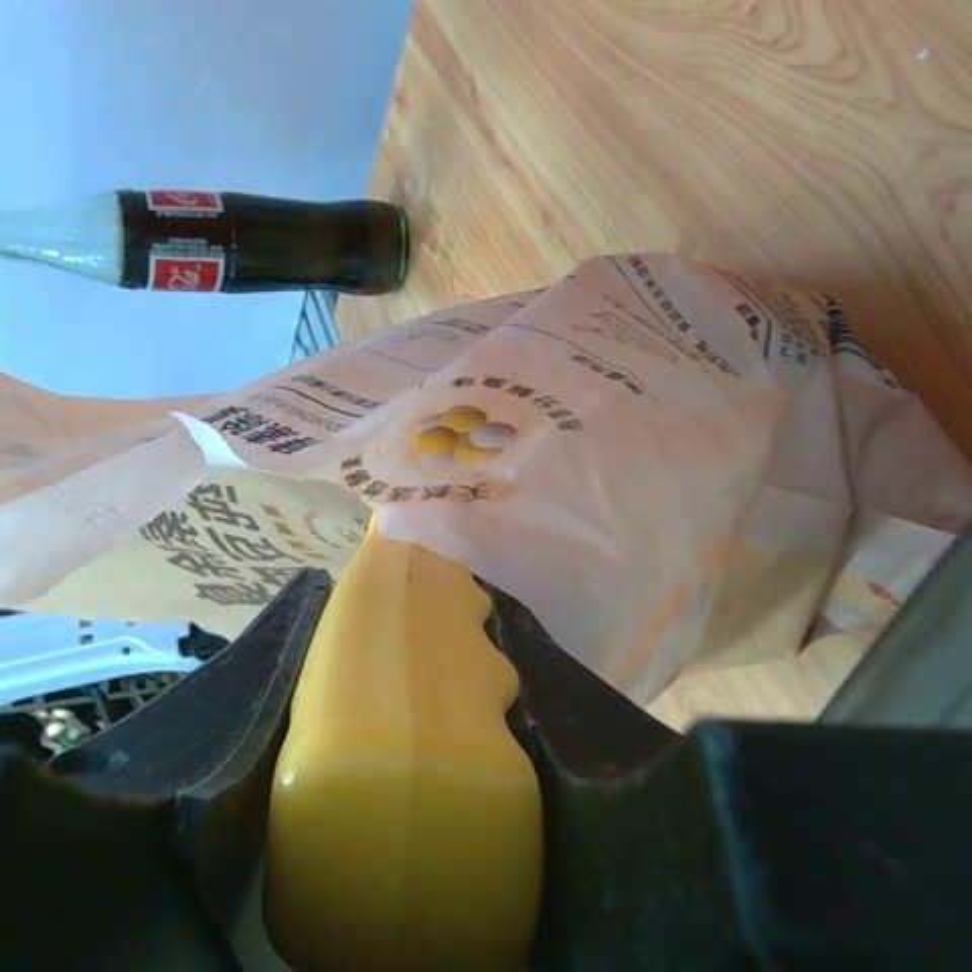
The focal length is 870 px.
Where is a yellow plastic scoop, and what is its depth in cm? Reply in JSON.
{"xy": [401, 885], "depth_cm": 7.2}
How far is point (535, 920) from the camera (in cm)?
6.5
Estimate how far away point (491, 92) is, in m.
0.473
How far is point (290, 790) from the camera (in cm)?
7.5
